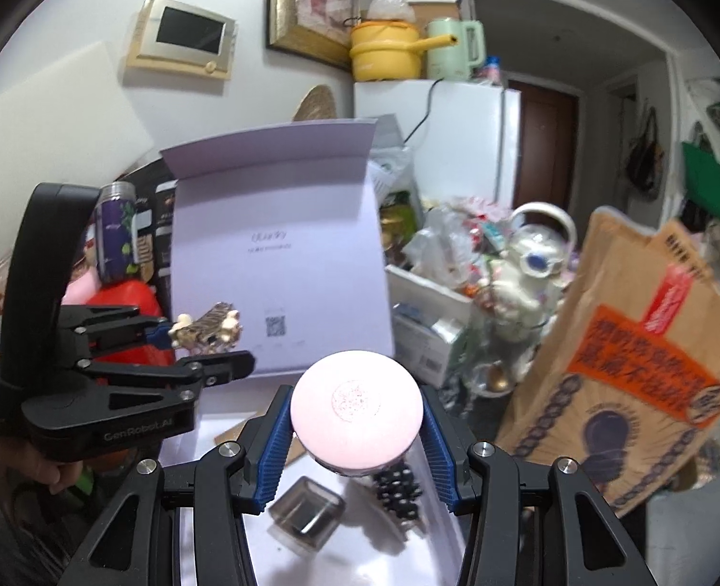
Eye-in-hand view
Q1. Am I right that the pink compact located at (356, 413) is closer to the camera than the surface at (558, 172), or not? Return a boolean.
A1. true

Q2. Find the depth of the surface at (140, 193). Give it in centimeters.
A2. ~27.6 cm

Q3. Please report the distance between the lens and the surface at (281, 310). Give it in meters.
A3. ~0.273 m

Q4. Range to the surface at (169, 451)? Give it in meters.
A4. ~0.188 m

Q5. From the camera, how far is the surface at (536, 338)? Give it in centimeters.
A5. ~30.9 cm

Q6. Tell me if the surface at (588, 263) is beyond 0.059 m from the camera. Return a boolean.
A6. true

